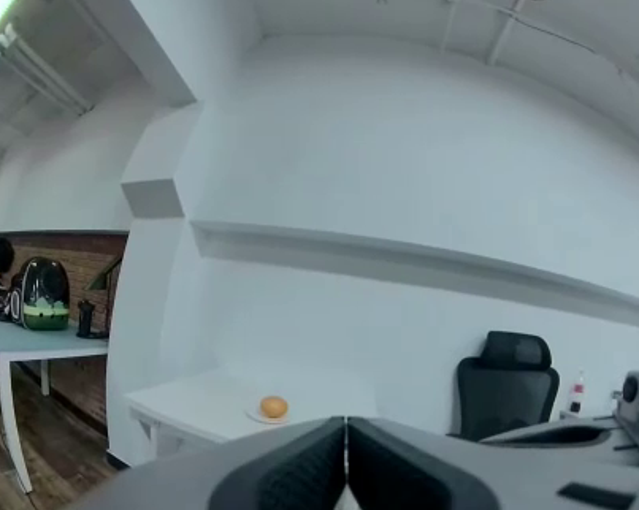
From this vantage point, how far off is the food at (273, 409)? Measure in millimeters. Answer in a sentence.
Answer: From where the picture was taken, the food at (273, 409) is about 626 millimeters away.
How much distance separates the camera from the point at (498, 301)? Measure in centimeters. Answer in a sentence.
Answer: Looking through the camera, the point at (498, 301) is about 99.5 centimeters away.
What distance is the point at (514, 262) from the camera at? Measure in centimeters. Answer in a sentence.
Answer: In this image, the depth of the point at (514, 262) is roughly 89.4 centimeters.
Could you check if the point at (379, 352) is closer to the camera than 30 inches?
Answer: no
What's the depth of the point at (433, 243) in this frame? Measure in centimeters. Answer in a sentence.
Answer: The camera is separated from the point at (433, 243) by 97.7 centimeters.
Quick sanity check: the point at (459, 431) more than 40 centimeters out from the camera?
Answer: yes
